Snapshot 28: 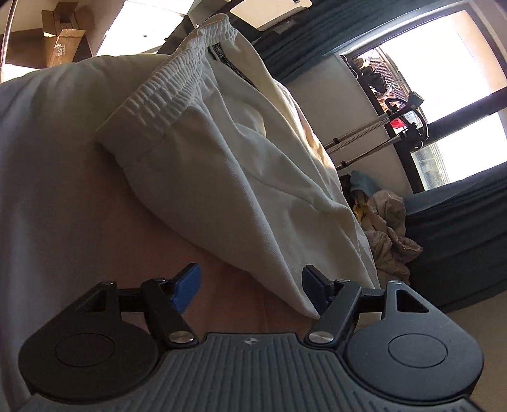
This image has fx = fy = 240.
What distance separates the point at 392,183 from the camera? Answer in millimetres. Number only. 1500
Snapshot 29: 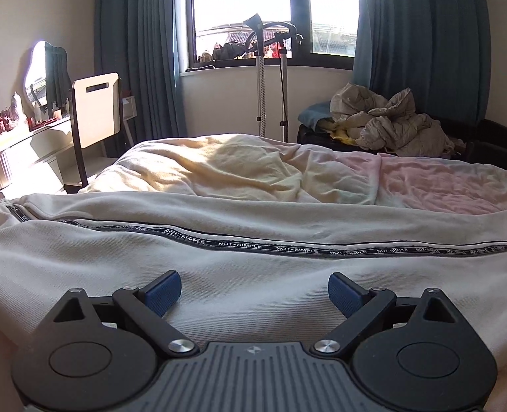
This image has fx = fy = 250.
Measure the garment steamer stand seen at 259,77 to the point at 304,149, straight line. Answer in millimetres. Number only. 923
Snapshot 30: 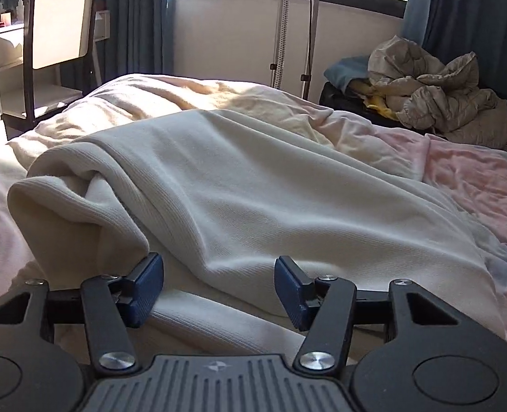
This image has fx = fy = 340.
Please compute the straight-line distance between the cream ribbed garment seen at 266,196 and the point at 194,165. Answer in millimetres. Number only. 55
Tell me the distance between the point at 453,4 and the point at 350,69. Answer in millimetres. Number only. 683
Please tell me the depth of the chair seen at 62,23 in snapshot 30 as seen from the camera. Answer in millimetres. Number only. 957
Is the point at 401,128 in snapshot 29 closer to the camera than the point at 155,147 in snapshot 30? no
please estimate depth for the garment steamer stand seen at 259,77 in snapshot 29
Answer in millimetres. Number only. 1193
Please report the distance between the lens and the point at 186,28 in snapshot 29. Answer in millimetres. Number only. 1433
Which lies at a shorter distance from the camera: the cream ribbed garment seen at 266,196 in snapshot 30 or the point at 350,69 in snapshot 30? cream ribbed garment seen at 266,196 in snapshot 30
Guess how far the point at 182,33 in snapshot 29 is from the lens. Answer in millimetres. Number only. 1409
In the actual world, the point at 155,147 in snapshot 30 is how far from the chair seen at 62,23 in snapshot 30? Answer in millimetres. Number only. 1142
